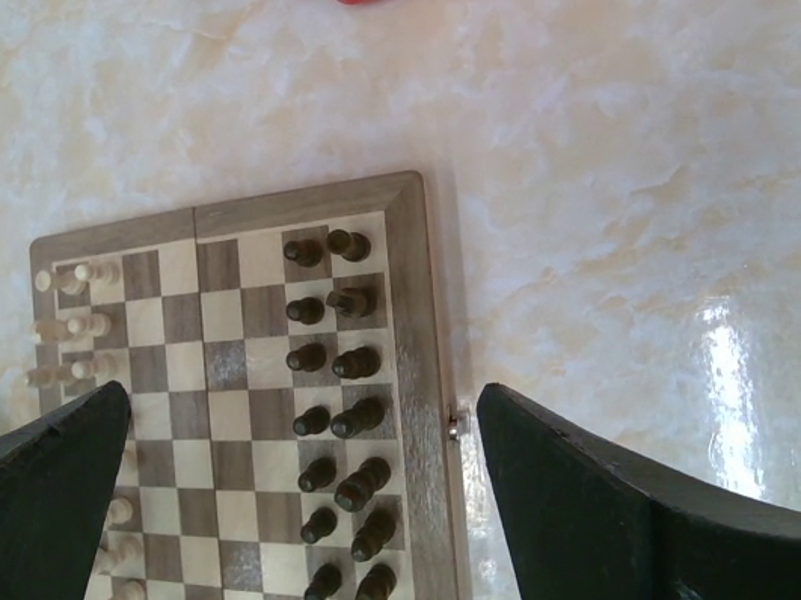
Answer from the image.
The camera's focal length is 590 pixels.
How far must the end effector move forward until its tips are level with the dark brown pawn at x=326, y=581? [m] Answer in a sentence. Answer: Along the tool axis, the dark brown pawn at x=326, y=581 sits beyond the tool tip by 0.019 metres.
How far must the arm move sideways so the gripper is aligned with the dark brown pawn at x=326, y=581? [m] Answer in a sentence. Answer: The side offset from the fingertips to the dark brown pawn at x=326, y=581 works out to 0.009 metres to the right.
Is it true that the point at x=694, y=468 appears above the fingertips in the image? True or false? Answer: False.
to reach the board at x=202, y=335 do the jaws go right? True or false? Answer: false
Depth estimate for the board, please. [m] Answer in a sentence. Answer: The camera sees the board at a depth of 0.369 metres.
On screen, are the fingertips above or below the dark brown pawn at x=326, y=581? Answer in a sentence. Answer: In the photo, the fingertips are above the dark brown pawn at x=326, y=581.
